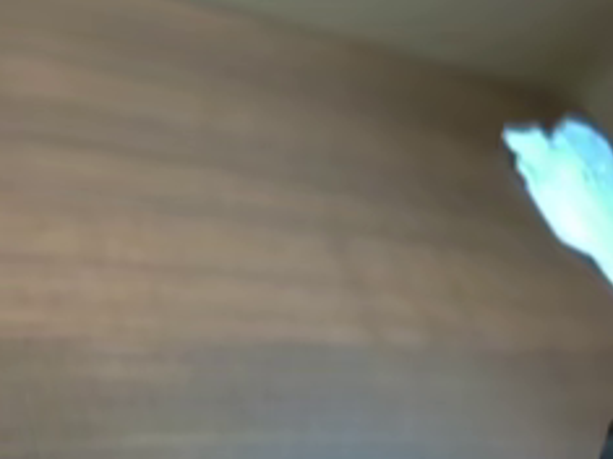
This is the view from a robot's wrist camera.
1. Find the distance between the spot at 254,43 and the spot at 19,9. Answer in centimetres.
24.3 cm
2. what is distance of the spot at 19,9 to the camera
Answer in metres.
Around 0.632 m.
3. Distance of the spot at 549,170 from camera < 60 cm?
Nope.
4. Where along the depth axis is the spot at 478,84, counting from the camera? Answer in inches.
The spot at 478,84 sits about 40.4 in away.
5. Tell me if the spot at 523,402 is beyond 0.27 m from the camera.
Yep.
